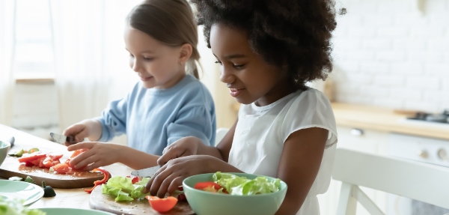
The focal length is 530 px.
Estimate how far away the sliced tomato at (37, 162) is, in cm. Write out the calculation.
Opposite edges: (31, 162), (45, 157)
True span ≈ 3.5 cm
Apparent span = √((45 - 31)² + (162 - 157)²) = 15 px
Distance = focal length · true span / apparent span = 530 · 3.5 / 15 = 123.7 cm
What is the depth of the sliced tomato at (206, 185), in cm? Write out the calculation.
Opposite edges: (194, 187), (221, 186)
True span ≈ 4.6 cm
Apparent span = √((221 - 194)² + (187 - 186)²) = 27 px
Distance = focal length · true span / apparent span = 530 · 4.6 / 27 = 90.3 cm
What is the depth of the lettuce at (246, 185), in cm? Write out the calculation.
Opposite edges: (213, 181), (279, 188)
True span ≈ 10.6 cm
Apparent span = √((279 - 213)² + (188 - 181)²) = 66 px
Distance = focal length · true span / apparent span = 530 · 10.6 / 66 = 85.1 cm
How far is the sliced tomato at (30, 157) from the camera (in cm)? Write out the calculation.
Opposite edges: (18, 160), (46, 154)
True span ≈ 6.8 cm
Apparent span = √((46 - 18)² + (160 - 154)²) = 29 px
Distance = focal length · true span / apparent span = 530 · 6.8 / 29 = 124.3 cm
